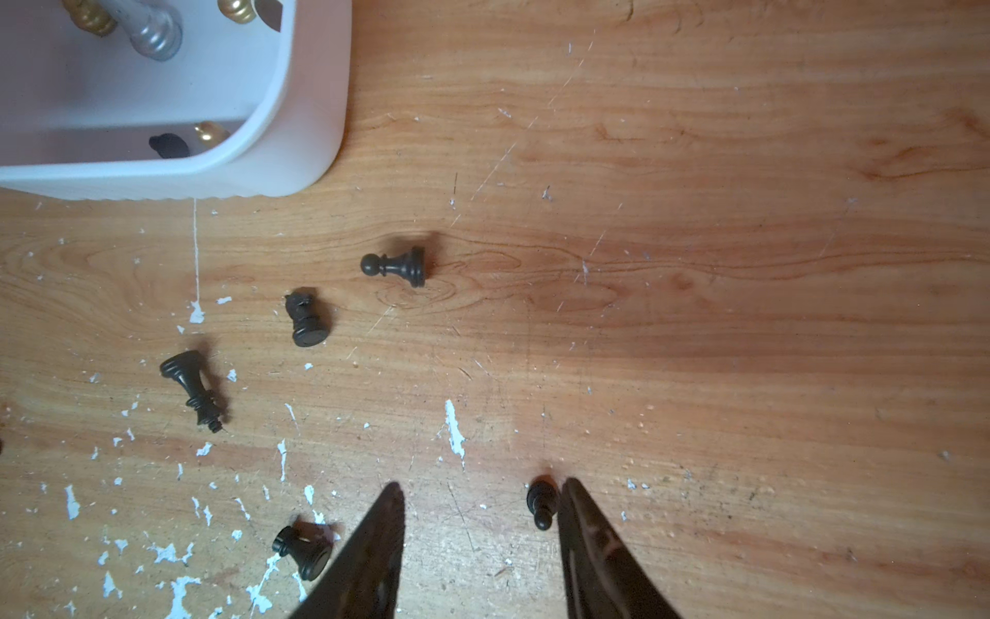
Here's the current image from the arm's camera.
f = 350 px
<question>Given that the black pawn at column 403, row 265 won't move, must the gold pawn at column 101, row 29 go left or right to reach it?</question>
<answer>Right</answer>
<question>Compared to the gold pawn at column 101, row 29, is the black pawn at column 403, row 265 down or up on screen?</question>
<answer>Down</answer>
